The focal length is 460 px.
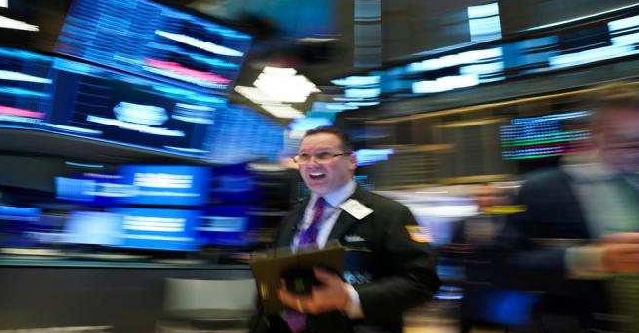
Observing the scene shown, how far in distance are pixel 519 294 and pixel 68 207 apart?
13.2 feet

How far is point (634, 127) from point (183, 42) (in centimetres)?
369

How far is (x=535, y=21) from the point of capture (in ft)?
21.8

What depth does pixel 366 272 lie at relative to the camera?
5.35 ft

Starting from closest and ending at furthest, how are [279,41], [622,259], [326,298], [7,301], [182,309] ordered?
[622,259], [326,298], [7,301], [182,309], [279,41]

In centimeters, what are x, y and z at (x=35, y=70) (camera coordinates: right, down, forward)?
(-222, -75, 365)

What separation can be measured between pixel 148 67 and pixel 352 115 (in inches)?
166

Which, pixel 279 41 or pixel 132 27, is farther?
pixel 279 41

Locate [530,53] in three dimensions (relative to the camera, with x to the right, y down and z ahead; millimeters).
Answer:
(2920, -1556, 6361)

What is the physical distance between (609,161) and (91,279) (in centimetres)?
311

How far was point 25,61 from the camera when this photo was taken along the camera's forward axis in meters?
3.59

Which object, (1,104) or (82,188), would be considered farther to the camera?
(82,188)

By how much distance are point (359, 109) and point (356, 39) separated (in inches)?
55.0

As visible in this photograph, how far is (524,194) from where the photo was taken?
1360 mm

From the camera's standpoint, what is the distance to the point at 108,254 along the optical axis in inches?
154

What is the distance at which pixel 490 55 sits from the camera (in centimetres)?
671

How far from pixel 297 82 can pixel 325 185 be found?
4.52m

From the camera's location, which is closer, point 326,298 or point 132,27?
point 326,298

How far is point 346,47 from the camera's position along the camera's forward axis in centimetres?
792

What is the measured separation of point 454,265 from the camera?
4.44 meters

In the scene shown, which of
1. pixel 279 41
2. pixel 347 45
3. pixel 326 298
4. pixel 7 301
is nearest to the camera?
pixel 326 298

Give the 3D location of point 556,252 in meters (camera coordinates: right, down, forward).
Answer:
(0.61, 0.22, 1.19)

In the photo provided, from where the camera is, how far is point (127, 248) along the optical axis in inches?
160
